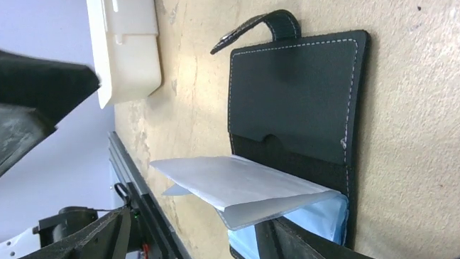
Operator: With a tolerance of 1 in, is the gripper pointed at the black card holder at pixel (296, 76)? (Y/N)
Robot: N
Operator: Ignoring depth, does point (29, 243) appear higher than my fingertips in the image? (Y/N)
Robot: N.
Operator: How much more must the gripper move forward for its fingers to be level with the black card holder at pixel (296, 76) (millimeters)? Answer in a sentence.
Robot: Along where the gripper points, the separation between its tips and the black card holder at pixel (296, 76) is 53 mm.
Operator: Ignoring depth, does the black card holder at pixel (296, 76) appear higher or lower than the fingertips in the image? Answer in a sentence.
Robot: In the image, the black card holder at pixel (296, 76) appears higher than the fingertips.
